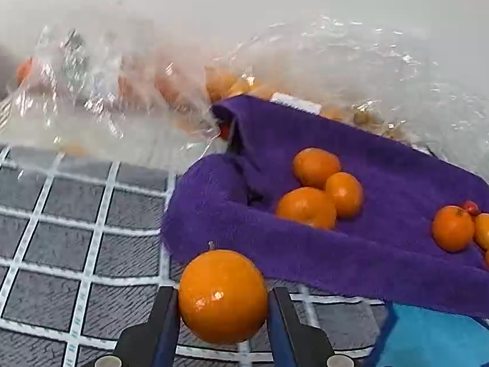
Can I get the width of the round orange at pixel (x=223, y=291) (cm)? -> 3 cm
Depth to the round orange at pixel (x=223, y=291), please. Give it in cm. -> 10 cm
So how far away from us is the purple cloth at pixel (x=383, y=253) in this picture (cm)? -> 20 cm
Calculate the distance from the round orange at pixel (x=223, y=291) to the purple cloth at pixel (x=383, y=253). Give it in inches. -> 5 in
